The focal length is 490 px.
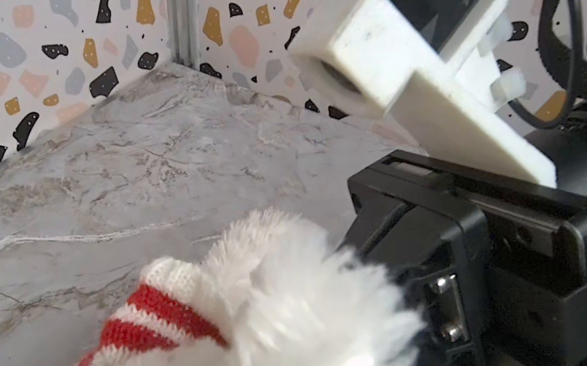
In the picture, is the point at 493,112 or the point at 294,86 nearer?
the point at 493,112

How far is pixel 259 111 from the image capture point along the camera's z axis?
2.359 feet

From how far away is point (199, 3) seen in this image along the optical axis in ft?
2.733

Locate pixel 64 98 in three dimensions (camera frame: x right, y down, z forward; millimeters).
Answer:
(-332, -113, 688)

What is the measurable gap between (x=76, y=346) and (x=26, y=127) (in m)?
0.368

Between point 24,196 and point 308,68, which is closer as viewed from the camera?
point 308,68

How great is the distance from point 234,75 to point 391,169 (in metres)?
0.671

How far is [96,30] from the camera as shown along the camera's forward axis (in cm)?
70.7

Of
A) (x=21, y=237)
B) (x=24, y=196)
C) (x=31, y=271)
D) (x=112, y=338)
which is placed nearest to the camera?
(x=112, y=338)

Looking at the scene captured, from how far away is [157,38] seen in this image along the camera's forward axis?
82.4 cm

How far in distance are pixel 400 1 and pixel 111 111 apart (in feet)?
2.020

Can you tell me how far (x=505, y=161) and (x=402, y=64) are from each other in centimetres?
5.4

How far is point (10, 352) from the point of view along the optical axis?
0.378m

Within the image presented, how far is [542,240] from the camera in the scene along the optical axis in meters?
0.168

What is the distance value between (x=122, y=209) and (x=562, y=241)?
0.463m

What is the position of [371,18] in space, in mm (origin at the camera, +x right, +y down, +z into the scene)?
(19, -40, 150)

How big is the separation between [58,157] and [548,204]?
574mm

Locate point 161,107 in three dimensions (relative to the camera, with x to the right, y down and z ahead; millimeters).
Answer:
(-195, -99, 711)

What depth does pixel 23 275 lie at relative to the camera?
44.5cm

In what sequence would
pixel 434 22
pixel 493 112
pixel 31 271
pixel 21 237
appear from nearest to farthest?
pixel 434 22
pixel 493 112
pixel 31 271
pixel 21 237

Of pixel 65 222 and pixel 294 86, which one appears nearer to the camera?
pixel 65 222

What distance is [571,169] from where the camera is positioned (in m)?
0.197

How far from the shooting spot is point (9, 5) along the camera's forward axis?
22.95 inches
